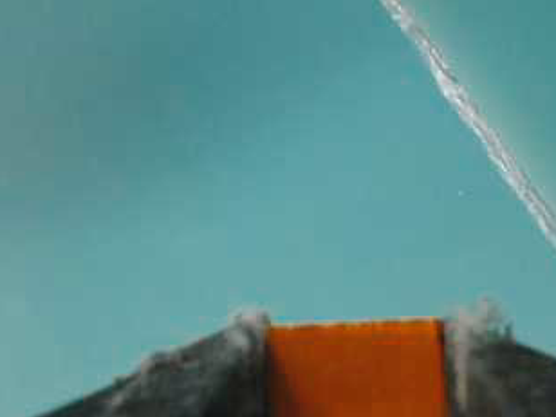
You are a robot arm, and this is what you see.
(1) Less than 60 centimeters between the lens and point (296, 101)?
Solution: Yes.
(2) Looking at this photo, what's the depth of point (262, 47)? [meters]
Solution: Approx. 0.351 meters.
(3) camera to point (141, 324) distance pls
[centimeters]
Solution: Approx. 33.5 centimeters.
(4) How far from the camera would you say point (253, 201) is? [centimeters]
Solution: Approx. 34.1 centimeters.
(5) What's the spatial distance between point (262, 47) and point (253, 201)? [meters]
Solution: Approx. 0.046 meters.
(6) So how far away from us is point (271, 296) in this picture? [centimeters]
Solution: Approx. 33.5 centimeters.
